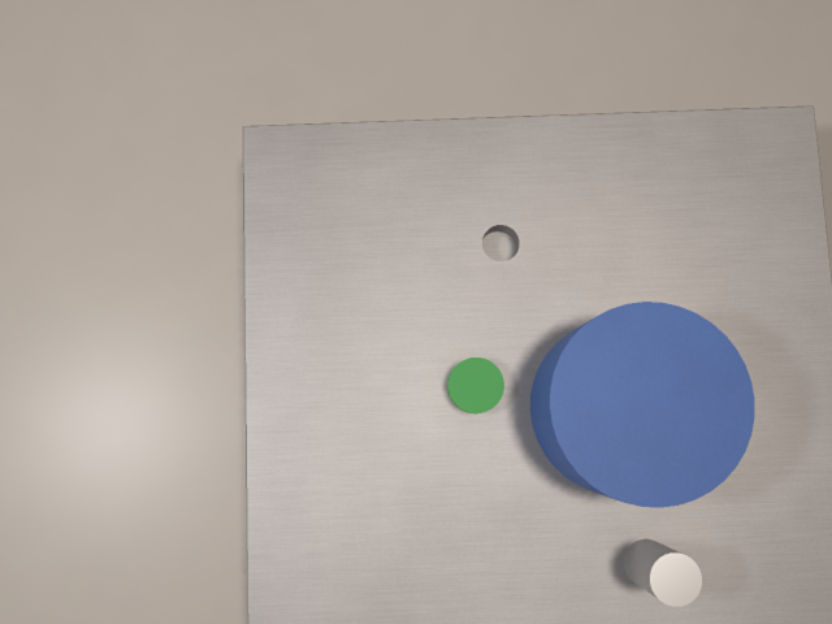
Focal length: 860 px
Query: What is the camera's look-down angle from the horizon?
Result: 82 degrees.
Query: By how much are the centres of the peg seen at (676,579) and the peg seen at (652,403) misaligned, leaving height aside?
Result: 4.8 cm.
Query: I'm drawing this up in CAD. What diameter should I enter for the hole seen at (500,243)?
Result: 1.2 cm.
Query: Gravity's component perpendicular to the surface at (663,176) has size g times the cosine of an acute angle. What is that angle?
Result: 0 degrees.
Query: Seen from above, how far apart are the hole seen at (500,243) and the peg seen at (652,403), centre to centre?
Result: 6.3 cm.
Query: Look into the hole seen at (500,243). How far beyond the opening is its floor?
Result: 1.0 cm.
